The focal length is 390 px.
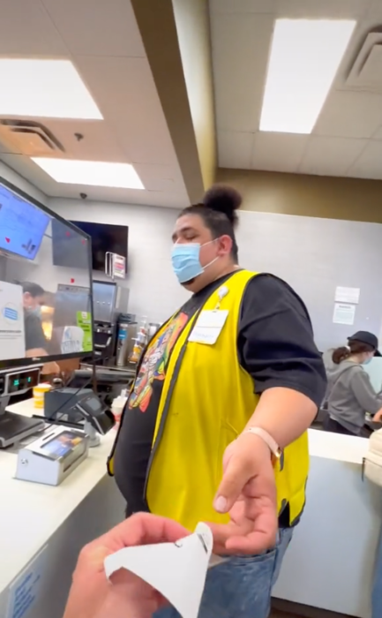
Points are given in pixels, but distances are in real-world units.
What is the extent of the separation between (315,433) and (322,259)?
244cm

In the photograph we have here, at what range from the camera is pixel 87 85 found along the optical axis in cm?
233

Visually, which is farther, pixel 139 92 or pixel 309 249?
pixel 309 249

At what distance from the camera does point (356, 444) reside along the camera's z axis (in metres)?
1.97

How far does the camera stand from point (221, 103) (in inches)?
119

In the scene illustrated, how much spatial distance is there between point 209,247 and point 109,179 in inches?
122

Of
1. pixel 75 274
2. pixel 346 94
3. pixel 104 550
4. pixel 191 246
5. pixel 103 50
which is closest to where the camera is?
pixel 104 550

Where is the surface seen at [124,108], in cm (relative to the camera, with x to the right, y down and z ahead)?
(-43, -129, 249)

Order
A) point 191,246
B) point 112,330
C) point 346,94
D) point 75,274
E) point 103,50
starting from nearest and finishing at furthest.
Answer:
point 191,246 → point 75,274 → point 103,50 → point 346,94 → point 112,330

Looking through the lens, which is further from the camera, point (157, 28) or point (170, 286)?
point (170, 286)

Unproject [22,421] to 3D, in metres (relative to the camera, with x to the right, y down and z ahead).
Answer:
(-0.52, 0.34, 1.19)

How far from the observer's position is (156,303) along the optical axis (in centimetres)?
456

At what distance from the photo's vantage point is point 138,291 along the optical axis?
4.59m

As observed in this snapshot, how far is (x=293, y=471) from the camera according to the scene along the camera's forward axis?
0.89 meters

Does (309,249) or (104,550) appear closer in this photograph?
(104,550)

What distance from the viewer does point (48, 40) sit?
2029mm

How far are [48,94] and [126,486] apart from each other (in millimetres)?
2565

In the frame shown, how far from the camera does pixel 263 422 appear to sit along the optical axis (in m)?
0.60

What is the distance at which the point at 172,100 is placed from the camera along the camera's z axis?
2.09 metres

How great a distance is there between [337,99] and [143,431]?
2814mm

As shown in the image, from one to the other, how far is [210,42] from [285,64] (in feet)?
1.61

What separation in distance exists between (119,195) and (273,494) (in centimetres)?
428

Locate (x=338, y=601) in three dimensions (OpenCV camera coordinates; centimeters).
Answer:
(67, 132, 175)
